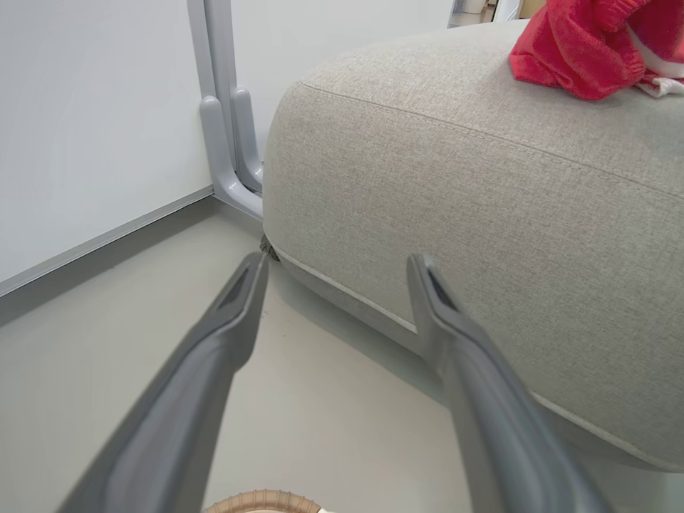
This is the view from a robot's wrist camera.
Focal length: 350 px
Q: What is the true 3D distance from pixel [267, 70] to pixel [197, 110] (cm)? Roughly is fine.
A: approx. 17 centimeters
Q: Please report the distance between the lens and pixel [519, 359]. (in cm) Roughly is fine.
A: approx. 33 centimeters
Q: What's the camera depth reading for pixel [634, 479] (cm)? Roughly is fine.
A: approx. 39 centimeters
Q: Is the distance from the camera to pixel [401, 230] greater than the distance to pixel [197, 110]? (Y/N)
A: N
